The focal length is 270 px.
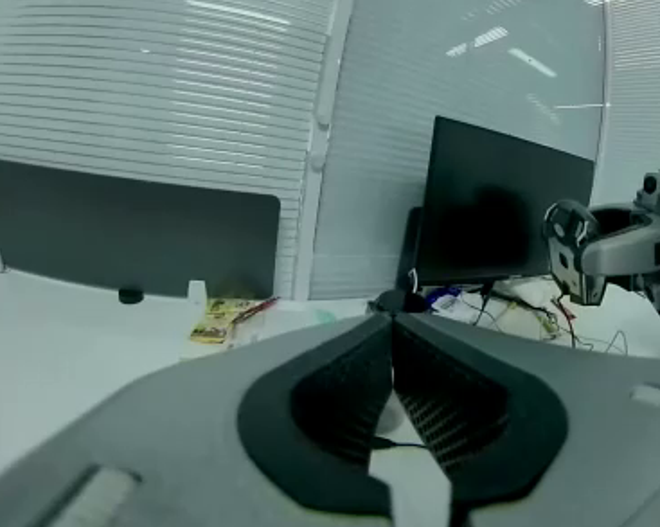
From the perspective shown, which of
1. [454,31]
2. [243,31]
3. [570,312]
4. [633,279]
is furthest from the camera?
[570,312]

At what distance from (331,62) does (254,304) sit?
569 millimetres

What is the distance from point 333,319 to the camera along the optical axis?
0.63 metres

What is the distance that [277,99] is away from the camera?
51.7 centimetres

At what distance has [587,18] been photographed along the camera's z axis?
520 mm

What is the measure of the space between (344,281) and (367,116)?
418mm

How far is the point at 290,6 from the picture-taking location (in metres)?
0.43

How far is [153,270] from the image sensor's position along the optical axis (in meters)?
0.57

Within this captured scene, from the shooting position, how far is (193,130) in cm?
51.1

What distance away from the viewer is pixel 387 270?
0.73m

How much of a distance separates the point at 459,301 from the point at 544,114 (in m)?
0.73

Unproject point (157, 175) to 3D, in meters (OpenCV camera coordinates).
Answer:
(-0.374, -0.163, 0.532)

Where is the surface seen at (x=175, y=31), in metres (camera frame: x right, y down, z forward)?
(-0.360, -0.448, 0.417)

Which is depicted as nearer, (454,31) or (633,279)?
(633,279)

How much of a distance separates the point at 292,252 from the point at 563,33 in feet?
4.21

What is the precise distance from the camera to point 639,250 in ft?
0.41

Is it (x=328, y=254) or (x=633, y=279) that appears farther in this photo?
(x=328, y=254)

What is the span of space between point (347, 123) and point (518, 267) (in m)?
0.60

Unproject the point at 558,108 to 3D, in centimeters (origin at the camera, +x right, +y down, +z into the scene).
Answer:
(84.0, -53.3, 66.1)

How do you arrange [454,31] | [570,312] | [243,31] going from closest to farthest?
[243,31]
[454,31]
[570,312]

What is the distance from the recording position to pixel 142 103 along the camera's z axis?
0.47 metres

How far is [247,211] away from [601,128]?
149.3 centimetres

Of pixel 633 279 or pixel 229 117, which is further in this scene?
pixel 229 117
